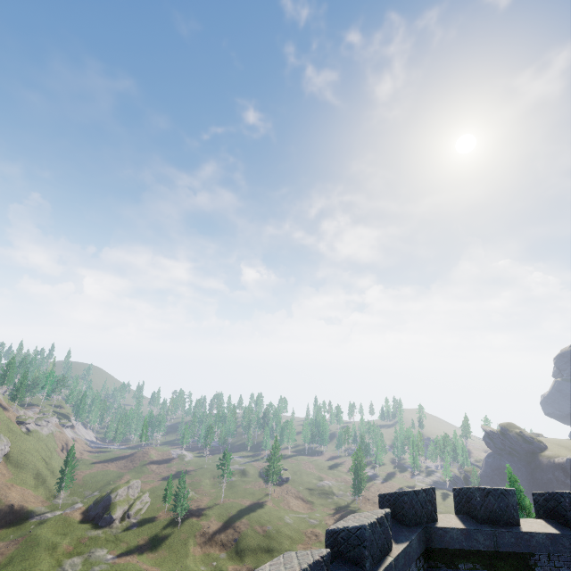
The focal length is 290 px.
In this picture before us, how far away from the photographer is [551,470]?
75.1m

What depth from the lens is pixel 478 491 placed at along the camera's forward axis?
9.46 metres

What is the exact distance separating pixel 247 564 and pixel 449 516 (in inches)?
2573

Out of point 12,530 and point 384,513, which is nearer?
point 384,513

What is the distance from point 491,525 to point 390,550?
4.27 m

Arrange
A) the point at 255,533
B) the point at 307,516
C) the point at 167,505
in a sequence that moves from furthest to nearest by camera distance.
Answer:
the point at 307,516
the point at 167,505
the point at 255,533

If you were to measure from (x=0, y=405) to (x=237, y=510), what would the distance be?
233 feet

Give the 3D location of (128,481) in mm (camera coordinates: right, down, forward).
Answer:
(-38631, 48316, 70438)

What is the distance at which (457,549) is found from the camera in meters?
8.73

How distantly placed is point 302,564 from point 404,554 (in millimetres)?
4130

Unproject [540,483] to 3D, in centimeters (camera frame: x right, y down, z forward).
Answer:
(6758, 5243, 7575)

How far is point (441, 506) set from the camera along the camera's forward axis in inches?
3071

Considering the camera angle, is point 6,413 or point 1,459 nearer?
point 1,459

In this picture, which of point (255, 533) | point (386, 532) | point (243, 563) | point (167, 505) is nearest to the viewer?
point (386, 532)

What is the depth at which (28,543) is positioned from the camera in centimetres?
5128

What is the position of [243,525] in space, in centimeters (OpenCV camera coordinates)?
(-944, 5353, 6356)

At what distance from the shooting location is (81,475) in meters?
79.5

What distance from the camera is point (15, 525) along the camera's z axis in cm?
5756

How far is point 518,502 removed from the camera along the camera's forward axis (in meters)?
21.6

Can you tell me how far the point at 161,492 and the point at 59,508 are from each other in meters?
22.2

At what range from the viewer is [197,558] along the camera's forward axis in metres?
55.3

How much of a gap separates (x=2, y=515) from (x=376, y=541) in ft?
291

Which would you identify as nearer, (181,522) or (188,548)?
(188,548)
